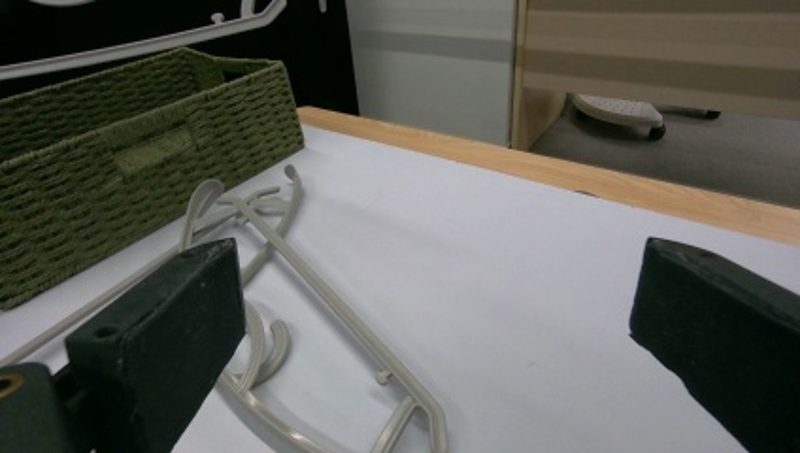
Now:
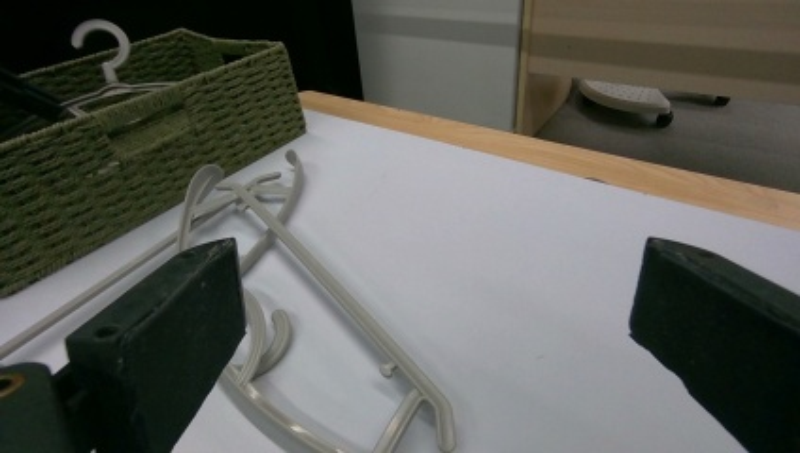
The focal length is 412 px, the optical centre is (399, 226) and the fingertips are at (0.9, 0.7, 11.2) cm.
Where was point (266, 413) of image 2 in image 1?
[265, 420]
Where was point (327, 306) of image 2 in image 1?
[324, 316]
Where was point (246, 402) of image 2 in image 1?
[245, 410]
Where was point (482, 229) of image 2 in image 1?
[475, 241]
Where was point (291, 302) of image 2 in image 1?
[289, 313]
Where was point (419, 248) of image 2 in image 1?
[414, 259]
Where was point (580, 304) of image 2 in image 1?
[571, 314]
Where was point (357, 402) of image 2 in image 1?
[353, 410]
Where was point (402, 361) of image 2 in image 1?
[397, 369]
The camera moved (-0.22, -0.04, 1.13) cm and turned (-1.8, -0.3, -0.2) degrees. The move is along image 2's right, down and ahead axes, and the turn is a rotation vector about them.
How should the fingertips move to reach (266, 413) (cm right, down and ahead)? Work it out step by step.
Match in image 1: (265, 420)
Lens distortion: small
Without the rotation = (265, 420) rotated by (1.8, 0.3, 0.2) degrees = (269, 404)
Shift in y = 404 - 413 = -9 px, too small to triangulate
Estimated depth ≈ 25.7 cm
Right of the camera = (x - centre x) * depth / focal length = (266 - 399) * 25.7 / 412 = -8.3 cm
Down from the camera = (y - centre y) * depth / focal length = (413 - 226) * 25.7 / 412 = 11.7 cm
Offset = (right, down, depth) - fingertips = (-8.3, 11.7, 25.7) - (0.9, 0.7, 11.2) = (-9.2, 11.0, 14.5) cm
Between the fingers? no
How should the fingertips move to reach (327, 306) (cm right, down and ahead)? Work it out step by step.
Match in image 1: (324, 316)
Lens distortion: small
Without the rotation = (324, 316) rotated by (1.8, 0.3, 0.2) degrees = (326, 302)
Shift in y = 302 - 306 = -4 px, too small to triangulate
Estimated depth ≈ 32.1 cm
Right of the camera = (x - centre x) * depth / focal length = (327 - 399) * 32.1 / 412 = -5.6 cm
Down from the camera = (y - centre y) * depth / focal length = (306 - 226) * 32.1 / 412 = 6.2 cm
Offset = (right, down, depth) - fingertips = (-5.6, 6.2, 32.1) - (0.9, 0.7, 11.2) = (-6.5, 5.5, 20.9) cm
Between the fingers? no
